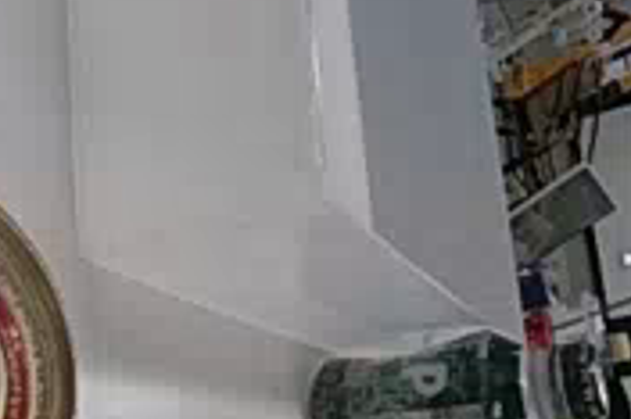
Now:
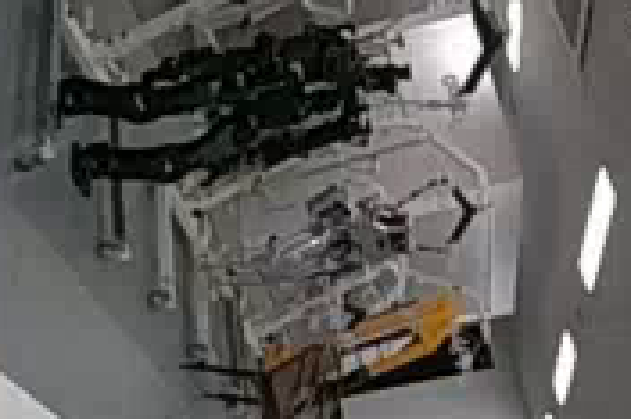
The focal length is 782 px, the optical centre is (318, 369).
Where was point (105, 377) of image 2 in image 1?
hidden
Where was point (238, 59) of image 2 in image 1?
out of view
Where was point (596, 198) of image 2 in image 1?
out of view
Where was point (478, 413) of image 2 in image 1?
out of view
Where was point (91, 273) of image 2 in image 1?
hidden
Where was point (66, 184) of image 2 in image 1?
out of view
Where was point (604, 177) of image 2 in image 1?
out of view
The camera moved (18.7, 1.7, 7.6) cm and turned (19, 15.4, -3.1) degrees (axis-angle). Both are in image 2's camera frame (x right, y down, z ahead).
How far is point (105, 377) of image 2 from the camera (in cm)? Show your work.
Same point in image 1: hidden, so can't triangulate
Depth by eye ~ 302.7 cm
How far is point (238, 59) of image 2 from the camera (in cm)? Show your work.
Same point in image 1: out of view, so can't triangulate
Depth by eye ~ 285.6 cm
